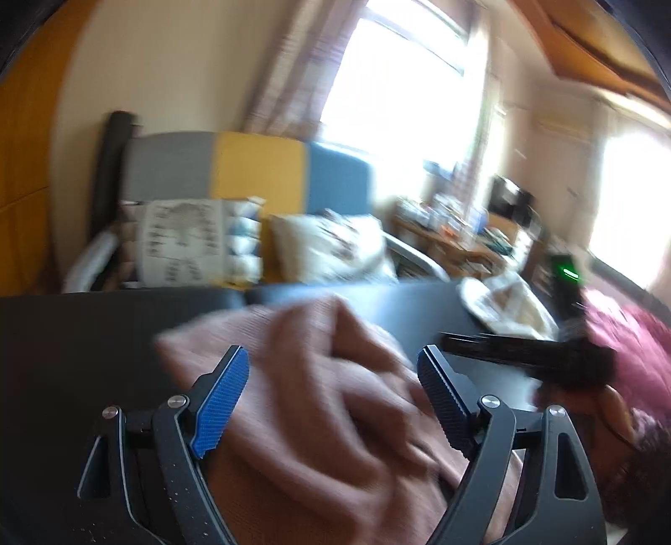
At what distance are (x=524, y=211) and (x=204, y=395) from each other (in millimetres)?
3000

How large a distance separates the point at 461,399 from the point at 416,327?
0.454 metres

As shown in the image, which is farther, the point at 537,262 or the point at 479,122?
the point at 537,262

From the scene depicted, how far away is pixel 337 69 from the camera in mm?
893

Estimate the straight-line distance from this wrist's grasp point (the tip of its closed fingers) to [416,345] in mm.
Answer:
364

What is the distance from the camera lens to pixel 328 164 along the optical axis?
3.510 feet

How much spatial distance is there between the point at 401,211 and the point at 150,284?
1442 mm

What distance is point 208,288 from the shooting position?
0.476m

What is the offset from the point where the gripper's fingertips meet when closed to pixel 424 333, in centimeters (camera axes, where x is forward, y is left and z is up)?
(35.7, -18.8, -7.0)

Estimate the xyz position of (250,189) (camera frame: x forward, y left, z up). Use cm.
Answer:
(91.3, 30.3, 35.0)

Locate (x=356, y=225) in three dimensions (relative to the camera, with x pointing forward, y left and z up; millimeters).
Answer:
(1094, -113, 239)

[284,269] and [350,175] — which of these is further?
[350,175]

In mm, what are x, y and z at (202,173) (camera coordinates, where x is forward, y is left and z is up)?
(813, 470, 396)

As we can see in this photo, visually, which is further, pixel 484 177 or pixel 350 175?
pixel 484 177

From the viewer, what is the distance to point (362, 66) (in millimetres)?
1141

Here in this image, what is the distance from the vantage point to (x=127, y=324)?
32.3cm

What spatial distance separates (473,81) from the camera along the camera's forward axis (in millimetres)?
1281

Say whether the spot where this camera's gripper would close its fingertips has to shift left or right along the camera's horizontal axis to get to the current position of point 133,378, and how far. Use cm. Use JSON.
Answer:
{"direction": "left", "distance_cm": 25.5}

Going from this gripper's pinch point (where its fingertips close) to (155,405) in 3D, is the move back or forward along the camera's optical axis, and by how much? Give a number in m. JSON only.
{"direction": "forward", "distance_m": 0.098}

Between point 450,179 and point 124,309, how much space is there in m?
1.985

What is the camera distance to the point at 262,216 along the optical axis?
95.3cm

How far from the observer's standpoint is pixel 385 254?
3.721 ft

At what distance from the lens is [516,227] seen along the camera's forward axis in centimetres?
186.5

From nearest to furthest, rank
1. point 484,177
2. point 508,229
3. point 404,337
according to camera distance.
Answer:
point 404,337 < point 484,177 < point 508,229

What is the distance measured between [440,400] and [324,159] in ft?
3.719

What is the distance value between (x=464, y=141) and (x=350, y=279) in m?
1.442

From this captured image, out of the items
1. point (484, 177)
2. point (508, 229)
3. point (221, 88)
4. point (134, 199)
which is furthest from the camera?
point (508, 229)
